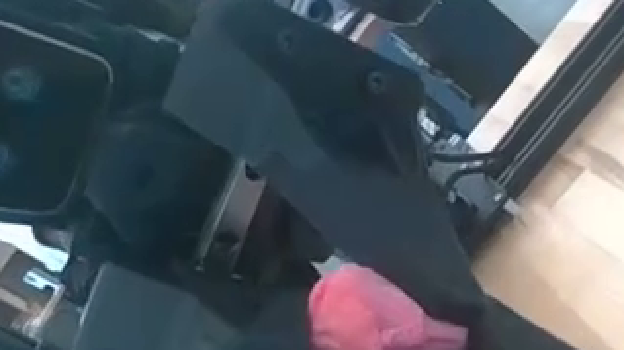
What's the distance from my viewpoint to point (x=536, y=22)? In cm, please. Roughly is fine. 276
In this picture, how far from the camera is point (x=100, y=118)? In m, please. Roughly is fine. 0.16
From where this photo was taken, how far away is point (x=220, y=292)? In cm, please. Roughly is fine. 16
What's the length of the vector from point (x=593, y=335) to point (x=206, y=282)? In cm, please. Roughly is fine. 36
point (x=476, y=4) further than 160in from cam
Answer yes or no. no
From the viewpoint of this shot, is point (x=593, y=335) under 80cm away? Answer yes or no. yes
